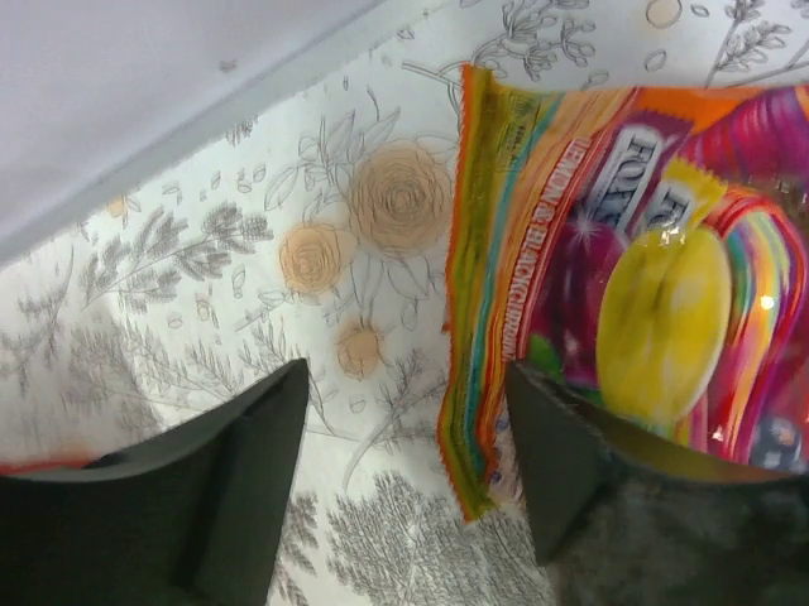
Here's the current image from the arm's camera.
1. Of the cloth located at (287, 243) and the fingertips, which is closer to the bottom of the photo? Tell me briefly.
The fingertips are nearer the bottom of the photo than the cloth located at (287, 243).
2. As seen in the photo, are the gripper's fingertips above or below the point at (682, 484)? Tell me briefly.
The gripper's fingertips appear above the point at (682, 484) in the photo.
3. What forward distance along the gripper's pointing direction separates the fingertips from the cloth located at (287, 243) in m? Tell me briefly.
0.059 m ahead.
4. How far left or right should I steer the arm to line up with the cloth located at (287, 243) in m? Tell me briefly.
From here, 0.046 m left.
